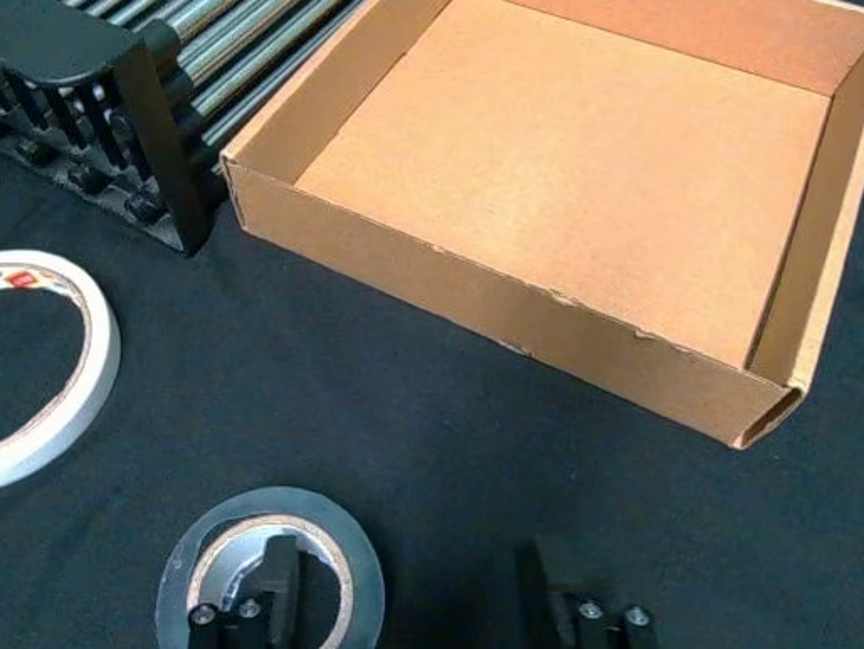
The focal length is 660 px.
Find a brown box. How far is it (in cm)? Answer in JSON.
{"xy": [587, 152], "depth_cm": 28.5}
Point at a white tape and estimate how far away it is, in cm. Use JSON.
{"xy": [9, 459], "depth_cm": 20.6}
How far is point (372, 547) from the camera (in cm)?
18.9
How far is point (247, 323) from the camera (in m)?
0.243
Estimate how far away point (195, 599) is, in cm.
17.9
